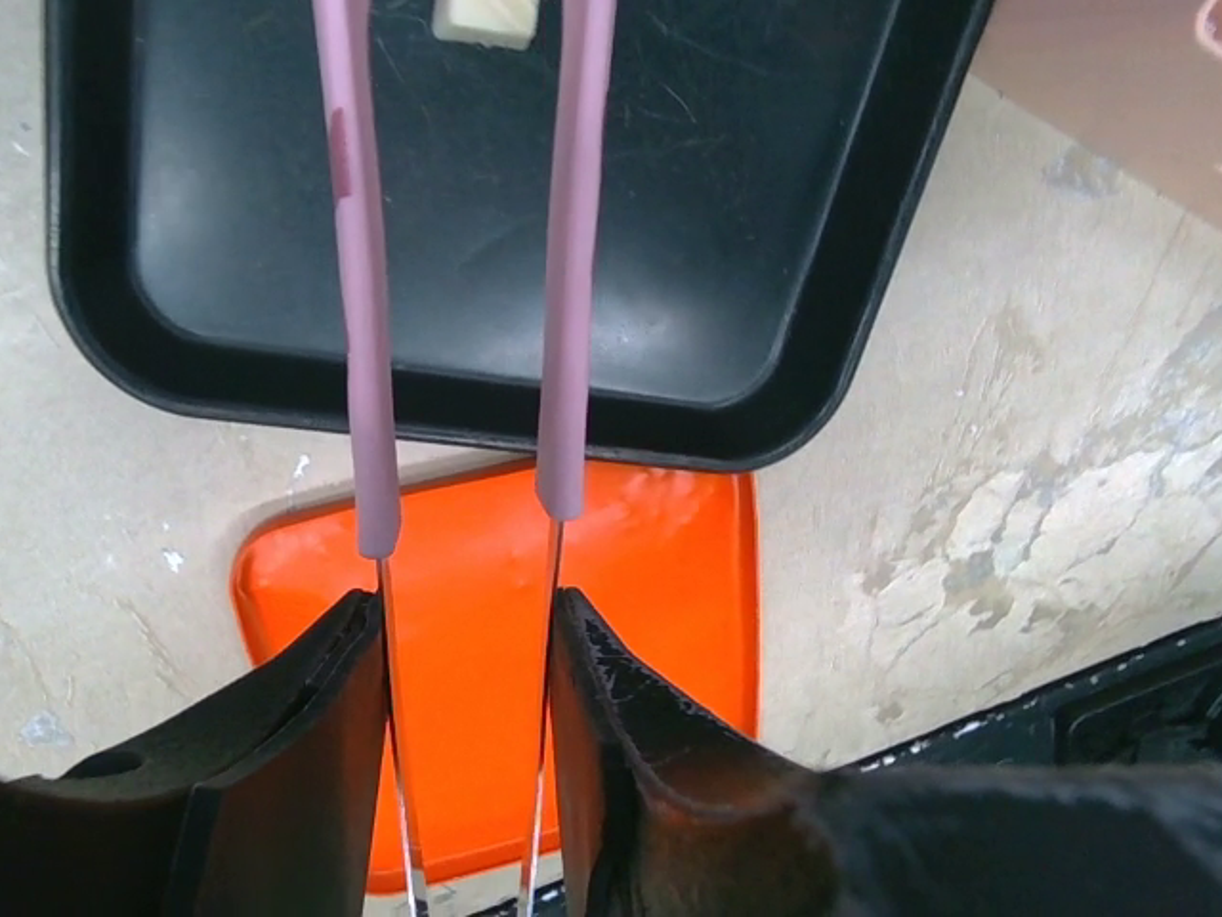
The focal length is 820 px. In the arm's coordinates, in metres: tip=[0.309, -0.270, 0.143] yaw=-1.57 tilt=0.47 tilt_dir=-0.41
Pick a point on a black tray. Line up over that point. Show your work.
Black tray: at (783, 96)
Where the gripper would land: (411, 407)
Offset right in the picture ≈ 0.118 m
Offset up in the picture ≈ 0.089 m
Picture right, in the arm's axes = (cos(yaw), sin(yaw)) = (cos(-1.57), sin(-1.57)) = (0.001, -1.000)
Picture up, in the arm's axes = (-sin(yaw), cos(yaw)) = (1.000, 0.001)
Move = offset right × picture right + offset up × picture up = 0.118 × (0.001, -1.000) + 0.089 × (1.000, 0.001) = (0.089, -0.118) m
Target = tip + move = (0.309, -0.270) + (0.089, -0.118) = (0.398, -0.388) m
Length of the move = √(0.089² + (-0.118)²) = 0.148 m
Lined up to begin with (within 0.02 m)? 0.148 ≥ 0.02, so no
